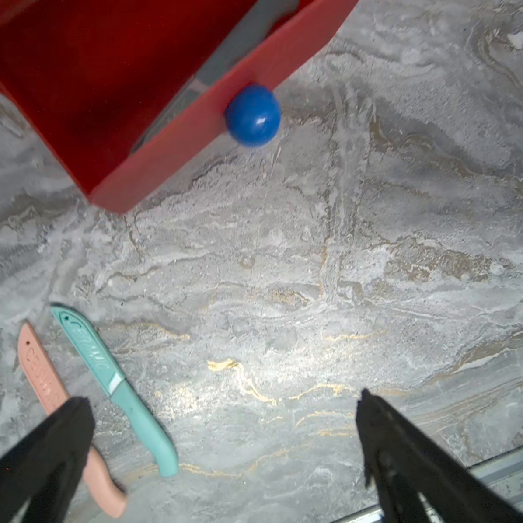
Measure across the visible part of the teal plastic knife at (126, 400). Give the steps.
Actual size ≈ 17.2 cm
Edges: (63, 306), (176, 473)
Size in pixels = √((176 − 63)² + (473 − 306)²) = 202 px
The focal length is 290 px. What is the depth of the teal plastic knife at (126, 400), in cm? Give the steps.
Depth = focal length × actual size ÷ size in pixels = 290 × 17.2 ÷ 202 = 24.7 cm
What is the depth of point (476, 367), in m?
0.31
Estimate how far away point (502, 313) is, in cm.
31.0
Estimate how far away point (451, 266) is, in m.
0.30
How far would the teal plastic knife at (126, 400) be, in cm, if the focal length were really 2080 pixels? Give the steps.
Depth = focal length × actual size ÷ size in pixels = 2080 × 17.2 ÷ 202 = 177.1 cm
